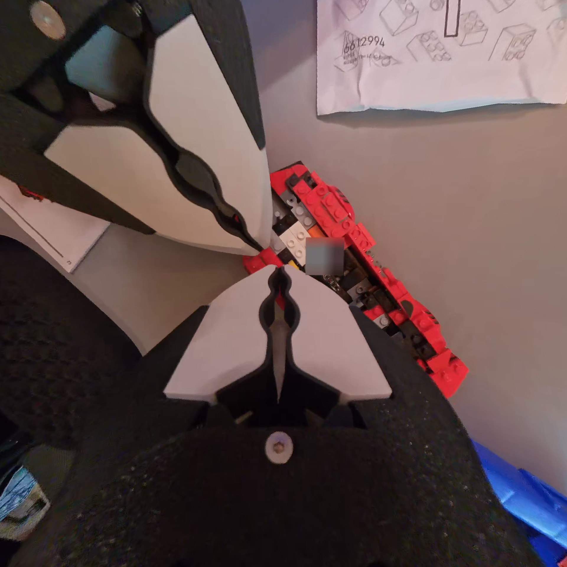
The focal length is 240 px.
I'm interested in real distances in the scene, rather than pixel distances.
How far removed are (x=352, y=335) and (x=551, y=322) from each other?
17.0 cm

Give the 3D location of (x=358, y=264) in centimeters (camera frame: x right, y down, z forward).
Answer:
(4.7, -1.2, 15.0)

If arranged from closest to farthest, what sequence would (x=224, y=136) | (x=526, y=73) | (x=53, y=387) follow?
1. (x=224, y=136)
2. (x=526, y=73)
3. (x=53, y=387)

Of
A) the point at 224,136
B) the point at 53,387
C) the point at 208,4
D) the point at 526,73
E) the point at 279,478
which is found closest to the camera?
the point at 279,478

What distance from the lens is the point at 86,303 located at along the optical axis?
0.19 m

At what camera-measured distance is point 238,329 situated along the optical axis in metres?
0.08

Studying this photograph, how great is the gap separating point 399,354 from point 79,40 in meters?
0.13

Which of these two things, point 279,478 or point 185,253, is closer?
point 279,478

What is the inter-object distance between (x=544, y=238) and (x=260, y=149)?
7.09 inches

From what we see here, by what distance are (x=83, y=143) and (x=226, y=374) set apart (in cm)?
8.6

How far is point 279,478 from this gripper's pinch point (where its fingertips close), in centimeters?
10.9

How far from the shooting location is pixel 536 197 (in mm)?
143

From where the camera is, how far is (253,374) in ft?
0.23

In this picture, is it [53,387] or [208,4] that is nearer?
[208,4]

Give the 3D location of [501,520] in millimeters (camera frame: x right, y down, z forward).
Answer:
(40, 43, 43)

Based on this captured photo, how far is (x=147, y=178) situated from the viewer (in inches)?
3.49

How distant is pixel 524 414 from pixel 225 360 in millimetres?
224

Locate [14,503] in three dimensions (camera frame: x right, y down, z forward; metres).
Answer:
(-0.450, 0.368, 0.398)

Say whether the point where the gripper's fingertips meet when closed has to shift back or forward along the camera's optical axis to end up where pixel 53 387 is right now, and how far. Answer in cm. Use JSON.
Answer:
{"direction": "forward", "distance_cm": 4.4}

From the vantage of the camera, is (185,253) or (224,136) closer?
(224,136)

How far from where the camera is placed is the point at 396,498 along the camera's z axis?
0.141ft

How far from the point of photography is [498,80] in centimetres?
12.9

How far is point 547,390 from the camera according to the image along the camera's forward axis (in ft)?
0.54

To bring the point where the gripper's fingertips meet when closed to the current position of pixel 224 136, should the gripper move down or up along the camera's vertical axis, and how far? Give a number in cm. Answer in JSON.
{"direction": "up", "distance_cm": 4.5}

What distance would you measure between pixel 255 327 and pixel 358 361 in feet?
0.12

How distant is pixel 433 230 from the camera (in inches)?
6.04

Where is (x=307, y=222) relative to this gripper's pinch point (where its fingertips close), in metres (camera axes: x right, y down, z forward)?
(0.017, -0.028, 0.003)
